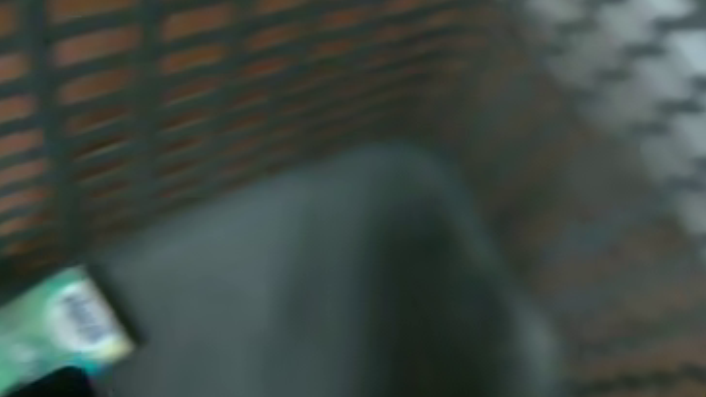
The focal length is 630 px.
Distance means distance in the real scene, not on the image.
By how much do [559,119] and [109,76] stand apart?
251 mm

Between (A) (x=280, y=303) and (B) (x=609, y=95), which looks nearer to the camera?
(B) (x=609, y=95)

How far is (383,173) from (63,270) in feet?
0.70

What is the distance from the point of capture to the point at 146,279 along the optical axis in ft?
1.22

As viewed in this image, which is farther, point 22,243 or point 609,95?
point 609,95

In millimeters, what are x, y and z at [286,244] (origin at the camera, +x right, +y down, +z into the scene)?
(-42, 30, 409)

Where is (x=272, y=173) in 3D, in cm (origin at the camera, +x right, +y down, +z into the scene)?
(-5.0, -1.6, 40.7)

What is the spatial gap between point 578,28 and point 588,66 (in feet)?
0.07

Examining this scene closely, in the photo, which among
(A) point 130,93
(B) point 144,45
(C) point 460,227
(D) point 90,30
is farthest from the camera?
(C) point 460,227

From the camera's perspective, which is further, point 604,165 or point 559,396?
point 559,396

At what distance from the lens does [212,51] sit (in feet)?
0.83

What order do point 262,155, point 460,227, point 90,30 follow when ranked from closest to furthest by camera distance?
point 90,30 → point 262,155 → point 460,227

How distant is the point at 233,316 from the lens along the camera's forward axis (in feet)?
1.25

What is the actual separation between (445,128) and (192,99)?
0.21 metres

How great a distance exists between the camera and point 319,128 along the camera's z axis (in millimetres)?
384

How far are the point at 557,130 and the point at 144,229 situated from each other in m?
0.25

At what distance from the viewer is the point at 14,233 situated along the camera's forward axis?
300 mm

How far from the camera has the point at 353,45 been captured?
1.019 ft

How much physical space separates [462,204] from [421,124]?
0.07m

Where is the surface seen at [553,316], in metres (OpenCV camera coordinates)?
(0.139, 0.082, 0.428)

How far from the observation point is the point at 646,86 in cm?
31.5

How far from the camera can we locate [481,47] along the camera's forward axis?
37.2 centimetres

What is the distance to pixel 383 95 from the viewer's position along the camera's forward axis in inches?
15.37
